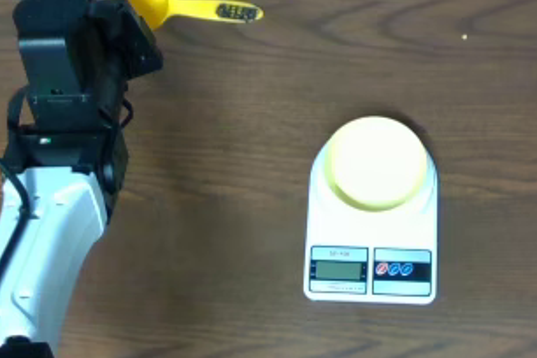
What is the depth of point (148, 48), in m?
0.732
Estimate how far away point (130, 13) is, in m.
0.709
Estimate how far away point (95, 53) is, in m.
0.630
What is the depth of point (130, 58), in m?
0.739
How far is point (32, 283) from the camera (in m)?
0.497
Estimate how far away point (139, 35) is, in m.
0.722
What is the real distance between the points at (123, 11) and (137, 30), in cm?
2.0
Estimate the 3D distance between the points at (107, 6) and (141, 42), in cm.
4.3
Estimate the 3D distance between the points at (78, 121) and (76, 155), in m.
0.047
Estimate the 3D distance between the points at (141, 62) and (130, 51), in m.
0.014
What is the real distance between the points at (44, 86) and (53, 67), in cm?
2.1
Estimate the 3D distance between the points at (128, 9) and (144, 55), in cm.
4.4
